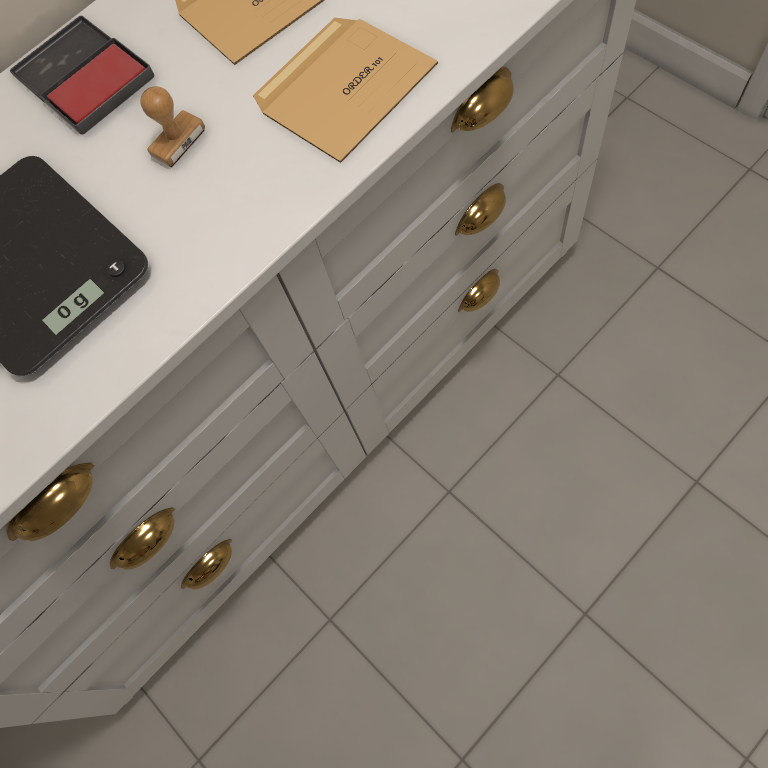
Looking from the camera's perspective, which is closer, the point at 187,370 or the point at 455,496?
the point at 187,370

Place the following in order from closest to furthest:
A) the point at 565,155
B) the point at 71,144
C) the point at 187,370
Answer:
1. the point at 187,370
2. the point at 71,144
3. the point at 565,155

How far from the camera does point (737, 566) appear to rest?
4.269 ft

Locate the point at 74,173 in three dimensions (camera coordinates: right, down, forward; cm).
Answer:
(-33.7, -22.9, 78.0)

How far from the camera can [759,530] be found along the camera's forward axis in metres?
1.322

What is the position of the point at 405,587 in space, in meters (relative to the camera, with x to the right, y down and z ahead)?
(0.041, 0.385, 1.355)

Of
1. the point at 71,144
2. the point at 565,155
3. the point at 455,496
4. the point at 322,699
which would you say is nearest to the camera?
the point at 71,144

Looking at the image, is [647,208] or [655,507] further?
[647,208]

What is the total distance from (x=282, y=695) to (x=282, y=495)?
1.303 feet

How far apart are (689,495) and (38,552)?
3.669ft

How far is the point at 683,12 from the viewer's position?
159.8cm

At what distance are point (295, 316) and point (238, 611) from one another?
0.767 meters

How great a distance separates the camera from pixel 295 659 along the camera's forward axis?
4.362 ft

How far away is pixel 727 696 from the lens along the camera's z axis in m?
1.227

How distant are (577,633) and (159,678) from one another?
2.556ft

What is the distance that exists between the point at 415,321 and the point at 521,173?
270 mm

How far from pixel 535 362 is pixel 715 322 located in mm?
379

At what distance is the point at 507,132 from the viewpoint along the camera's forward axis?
0.953m

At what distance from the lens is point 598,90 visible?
3.514 ft

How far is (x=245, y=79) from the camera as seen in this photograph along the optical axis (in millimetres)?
802

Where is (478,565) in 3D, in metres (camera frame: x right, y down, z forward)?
(0.179, 0.343, 1.354)

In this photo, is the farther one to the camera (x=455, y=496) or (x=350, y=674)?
(x=455, y=496)

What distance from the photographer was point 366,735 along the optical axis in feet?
4.161
